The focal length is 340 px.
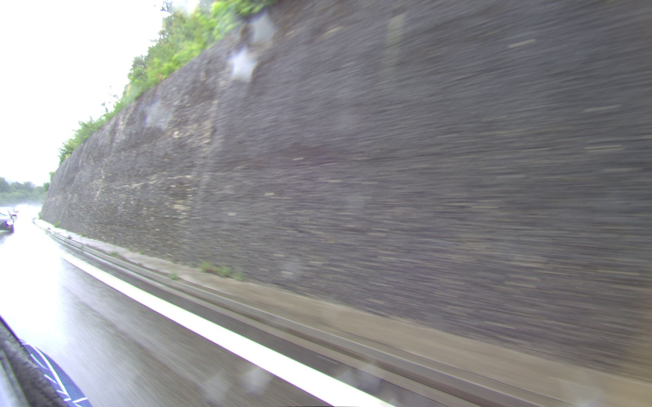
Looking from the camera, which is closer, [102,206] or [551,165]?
[551,165]

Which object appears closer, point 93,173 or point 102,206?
point 102,206

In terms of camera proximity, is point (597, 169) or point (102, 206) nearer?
point (597, 169)

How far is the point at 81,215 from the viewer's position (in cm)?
1752

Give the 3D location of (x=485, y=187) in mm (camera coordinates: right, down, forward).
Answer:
(1792, -162, 3688)

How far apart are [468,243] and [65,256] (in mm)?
11769

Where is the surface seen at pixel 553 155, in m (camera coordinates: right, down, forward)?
(2.24, -0.44, 3.26)

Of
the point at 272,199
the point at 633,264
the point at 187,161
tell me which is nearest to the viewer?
the point at 633,264

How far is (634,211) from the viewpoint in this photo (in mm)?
2804

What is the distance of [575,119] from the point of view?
127 inches

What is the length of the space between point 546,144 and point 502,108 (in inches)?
24.9

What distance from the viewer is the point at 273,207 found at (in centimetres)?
604

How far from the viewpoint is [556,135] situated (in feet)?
10.9

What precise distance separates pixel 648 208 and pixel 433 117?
88.2 inches

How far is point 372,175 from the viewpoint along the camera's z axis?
4.82 m

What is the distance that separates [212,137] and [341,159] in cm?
455

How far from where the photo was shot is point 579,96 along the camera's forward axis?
3246 millimetres

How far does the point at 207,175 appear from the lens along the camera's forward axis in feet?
26.5

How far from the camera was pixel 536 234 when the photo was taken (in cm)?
322

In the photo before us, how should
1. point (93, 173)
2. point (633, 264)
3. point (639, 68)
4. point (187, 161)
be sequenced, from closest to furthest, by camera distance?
1. point (633, 264)
2. point (639, 68)
3. point (187, 161)
4. point (93, 173)

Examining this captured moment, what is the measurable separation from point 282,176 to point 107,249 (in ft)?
27.5

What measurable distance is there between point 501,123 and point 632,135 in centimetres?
107

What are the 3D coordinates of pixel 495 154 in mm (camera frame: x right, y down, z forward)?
(1885, -503, 3656)
